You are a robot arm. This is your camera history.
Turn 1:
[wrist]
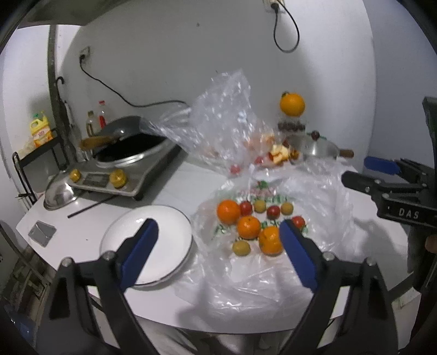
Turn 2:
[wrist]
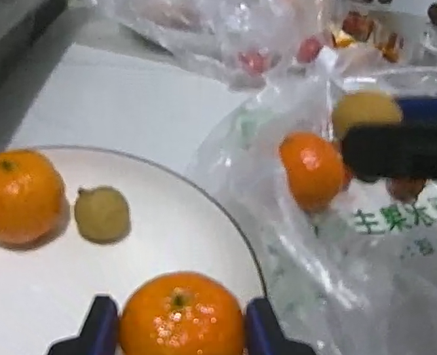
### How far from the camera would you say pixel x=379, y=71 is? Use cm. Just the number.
29.2

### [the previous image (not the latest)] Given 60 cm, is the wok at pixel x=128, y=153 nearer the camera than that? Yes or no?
yes

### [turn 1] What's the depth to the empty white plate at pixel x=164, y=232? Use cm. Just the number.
29.1

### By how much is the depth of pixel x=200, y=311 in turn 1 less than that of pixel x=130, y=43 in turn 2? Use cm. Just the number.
24.9

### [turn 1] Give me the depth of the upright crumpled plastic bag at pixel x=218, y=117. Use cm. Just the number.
40.9

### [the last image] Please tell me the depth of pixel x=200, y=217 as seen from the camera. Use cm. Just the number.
18.0

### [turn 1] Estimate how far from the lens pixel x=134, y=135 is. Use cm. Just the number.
50.0

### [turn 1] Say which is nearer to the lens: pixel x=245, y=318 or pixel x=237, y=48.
pixel x=245, y=318

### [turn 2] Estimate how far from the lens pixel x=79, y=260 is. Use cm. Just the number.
17.4

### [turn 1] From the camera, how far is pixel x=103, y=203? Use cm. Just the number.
39.1

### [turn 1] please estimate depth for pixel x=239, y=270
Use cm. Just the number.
22.0

